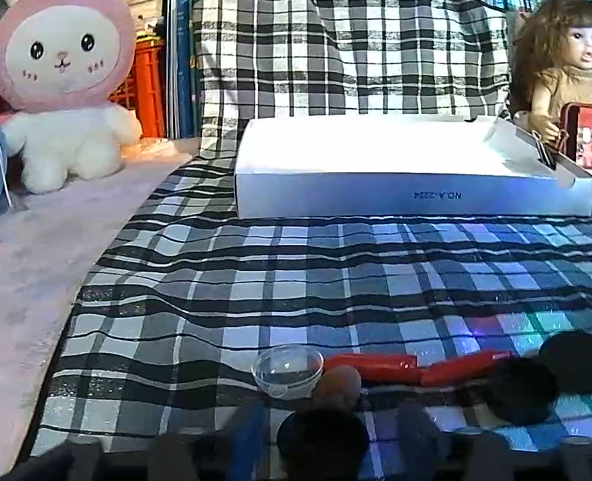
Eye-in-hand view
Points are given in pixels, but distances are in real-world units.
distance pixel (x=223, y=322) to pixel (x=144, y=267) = 8.9 cm
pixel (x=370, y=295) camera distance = 27.4 cm
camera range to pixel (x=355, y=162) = 50.0 cm
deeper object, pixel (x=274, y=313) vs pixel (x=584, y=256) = pixel (x=584, y=256)
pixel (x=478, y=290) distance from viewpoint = 27.2 cm
